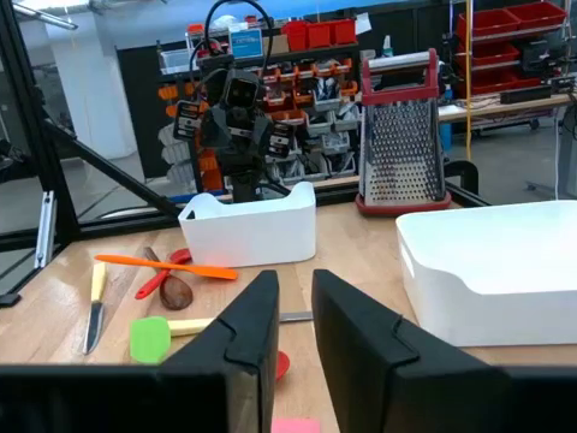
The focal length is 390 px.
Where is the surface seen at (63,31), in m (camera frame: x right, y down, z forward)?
(-2.616, -2.145, 4.303)

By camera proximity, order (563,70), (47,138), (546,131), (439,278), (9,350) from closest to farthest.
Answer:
(439,278)
(9,350)
(47,138)
(563,70)
(546,131)

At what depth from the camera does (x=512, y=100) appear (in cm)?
246.7

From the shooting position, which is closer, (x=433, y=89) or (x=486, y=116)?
(x=433, y=89)

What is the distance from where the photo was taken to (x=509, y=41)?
4658 mm

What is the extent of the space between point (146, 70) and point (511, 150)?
401.7cm

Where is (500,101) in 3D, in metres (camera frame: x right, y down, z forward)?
(1.281, -0.697, 2.485)

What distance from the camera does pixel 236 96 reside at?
588mm

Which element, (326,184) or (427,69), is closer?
(427,69)

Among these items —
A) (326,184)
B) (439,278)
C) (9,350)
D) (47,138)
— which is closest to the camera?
(439,278)

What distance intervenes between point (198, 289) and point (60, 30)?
16.671ft

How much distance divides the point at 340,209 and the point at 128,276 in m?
0.395

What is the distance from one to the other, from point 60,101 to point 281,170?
3.550 metres

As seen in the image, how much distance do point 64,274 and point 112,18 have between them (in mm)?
4748

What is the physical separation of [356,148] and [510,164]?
2131 millimetres

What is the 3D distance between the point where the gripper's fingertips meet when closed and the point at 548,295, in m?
0.300

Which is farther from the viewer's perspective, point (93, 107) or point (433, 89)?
point (93, 107)

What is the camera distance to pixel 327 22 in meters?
2.209

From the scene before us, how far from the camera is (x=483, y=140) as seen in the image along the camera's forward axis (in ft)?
15.930

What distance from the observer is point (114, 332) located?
429 mm

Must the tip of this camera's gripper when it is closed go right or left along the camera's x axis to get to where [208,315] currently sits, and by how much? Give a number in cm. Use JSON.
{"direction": "left", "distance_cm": 9.4}

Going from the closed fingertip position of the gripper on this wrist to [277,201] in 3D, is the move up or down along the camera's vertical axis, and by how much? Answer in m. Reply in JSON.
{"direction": "up", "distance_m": 0.044}

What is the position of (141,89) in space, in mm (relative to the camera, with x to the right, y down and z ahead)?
(-1670, -1437, 4293)

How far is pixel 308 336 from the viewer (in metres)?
0.395

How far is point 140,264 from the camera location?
53.8 centimetres

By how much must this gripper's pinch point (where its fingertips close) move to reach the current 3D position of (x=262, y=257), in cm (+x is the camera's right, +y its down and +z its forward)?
(-3.8, 3.9, 43.7)

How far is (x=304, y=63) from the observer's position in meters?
2.272
